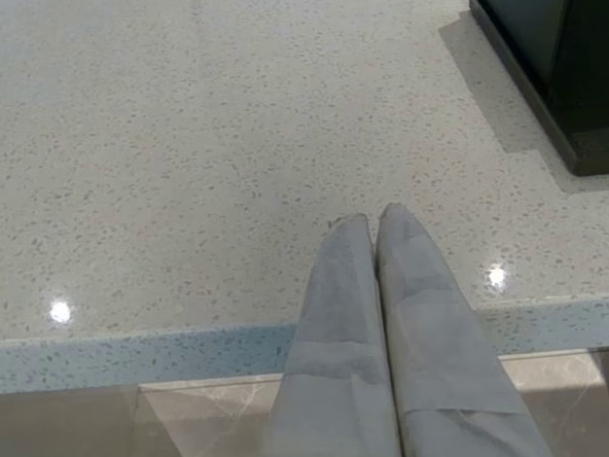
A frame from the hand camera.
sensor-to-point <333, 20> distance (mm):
560
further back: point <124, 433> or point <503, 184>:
point <124, 433>
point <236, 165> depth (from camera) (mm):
410
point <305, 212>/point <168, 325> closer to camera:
point <168, 325>
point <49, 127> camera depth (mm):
458
